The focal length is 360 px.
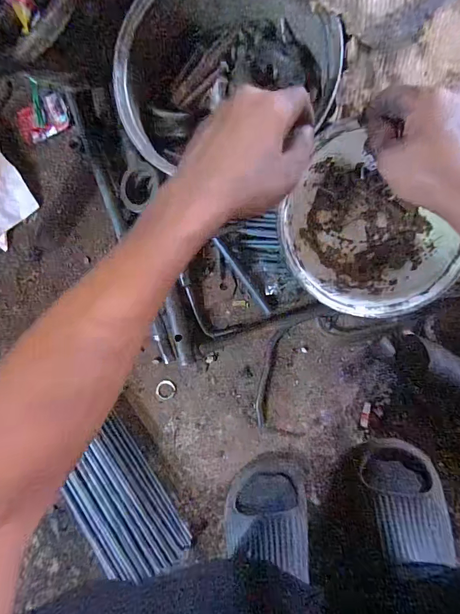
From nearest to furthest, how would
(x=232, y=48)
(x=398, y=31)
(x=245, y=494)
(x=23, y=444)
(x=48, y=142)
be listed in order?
(x=23, y=444) → (x=398, y=31) → (x=232, y=48) → (x=245, y=494) → (x=48, y=142)

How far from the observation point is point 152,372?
539 mm

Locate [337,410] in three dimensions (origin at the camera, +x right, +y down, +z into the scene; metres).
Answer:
(0.151, 0.145, 0.502)

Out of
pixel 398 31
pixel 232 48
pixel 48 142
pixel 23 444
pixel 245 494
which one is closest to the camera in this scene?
pixel 23 444

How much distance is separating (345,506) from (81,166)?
628 millimetres

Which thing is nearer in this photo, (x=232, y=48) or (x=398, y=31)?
(x=398, y=31)

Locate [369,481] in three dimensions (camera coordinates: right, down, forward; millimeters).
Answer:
(180, 225, 462)

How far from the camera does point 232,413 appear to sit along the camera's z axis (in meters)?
0.52

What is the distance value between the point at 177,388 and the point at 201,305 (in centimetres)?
12.9

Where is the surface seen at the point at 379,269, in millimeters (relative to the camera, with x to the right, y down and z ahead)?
(202, -51, 483)

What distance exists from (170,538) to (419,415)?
1.248 feet

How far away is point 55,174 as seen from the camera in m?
0.57

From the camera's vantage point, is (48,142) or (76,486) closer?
(76,486)

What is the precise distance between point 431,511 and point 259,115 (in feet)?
1.59

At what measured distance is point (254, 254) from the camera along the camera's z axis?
20.52 inches

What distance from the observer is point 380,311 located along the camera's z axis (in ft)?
1.34

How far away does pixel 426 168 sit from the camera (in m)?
0.28

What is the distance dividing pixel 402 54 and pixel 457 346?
35.3 cm

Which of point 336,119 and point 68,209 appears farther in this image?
point 68,209

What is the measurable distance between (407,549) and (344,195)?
17.45 inches

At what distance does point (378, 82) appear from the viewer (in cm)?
38.8

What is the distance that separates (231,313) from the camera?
1.753 feet

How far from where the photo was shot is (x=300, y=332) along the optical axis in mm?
514
